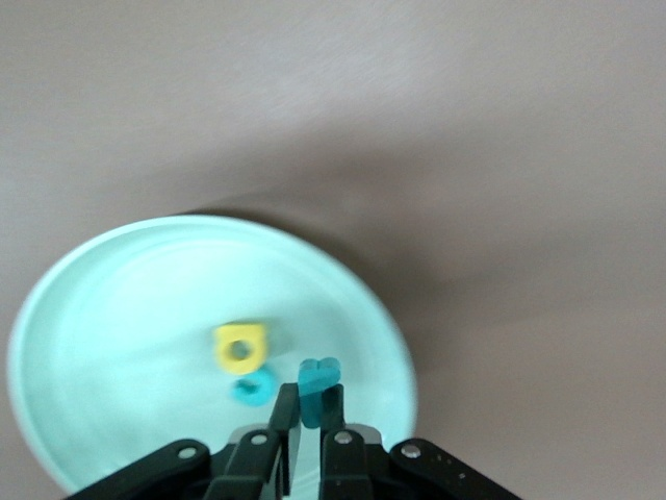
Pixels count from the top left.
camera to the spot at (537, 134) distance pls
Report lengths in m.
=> Approximately 0.183 meters.
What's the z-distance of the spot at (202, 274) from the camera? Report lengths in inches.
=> Approximately 7.7 inches.
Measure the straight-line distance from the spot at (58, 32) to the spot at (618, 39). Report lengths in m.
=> 0.240 meters or so.
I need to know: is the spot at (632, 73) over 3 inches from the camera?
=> Yep.
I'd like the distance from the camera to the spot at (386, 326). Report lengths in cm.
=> Around 18.6 centimeters.
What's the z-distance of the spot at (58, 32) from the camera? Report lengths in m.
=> I'd estimate 0.172 meters.
